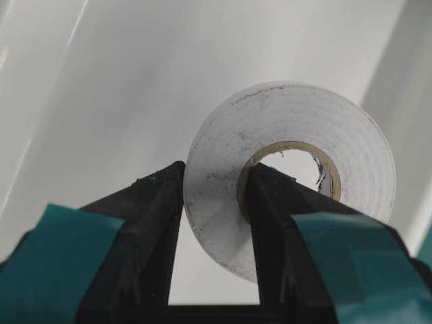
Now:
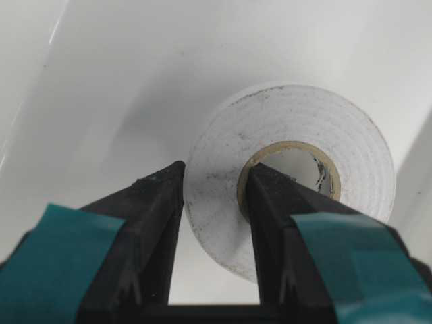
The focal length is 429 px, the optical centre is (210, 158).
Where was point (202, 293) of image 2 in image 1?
[178, 278]
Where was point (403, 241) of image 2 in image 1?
on the gripper
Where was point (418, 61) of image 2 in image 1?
[337, 88]
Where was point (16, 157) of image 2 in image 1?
[29, 172]
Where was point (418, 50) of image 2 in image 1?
[337, 79]
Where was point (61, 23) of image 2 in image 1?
[63, 69]
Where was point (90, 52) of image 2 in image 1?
[85, 90]
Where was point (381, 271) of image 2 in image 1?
on the gripper
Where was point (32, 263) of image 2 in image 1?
on the gripper
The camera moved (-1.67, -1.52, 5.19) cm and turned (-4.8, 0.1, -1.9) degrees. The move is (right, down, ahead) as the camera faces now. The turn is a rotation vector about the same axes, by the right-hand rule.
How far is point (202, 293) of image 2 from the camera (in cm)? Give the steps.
Match in image 1: (178, 278)
Lens distortion: small
With the camera's turn undone = (178, 278) rotated by (4.8, -0.1, 1.9) degrees = (175, 239)
Disparity in y = 239 - 293 = -54 px
Pixels from centre = 239 - 158 = 81 px
Depth = (focal length * move down - pixels from centre * move ahead) / disparity = (429 * (-1.52) - 81 * 5.19) / (-54) = (-652.08 - 420.39) / (-54) = -1072.47 / (-54) = 19.9 cm
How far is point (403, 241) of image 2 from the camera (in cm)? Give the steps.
Match in image 1: it moves with the camera, so can't triangulate
Depth by eye ~ 8.9 cm
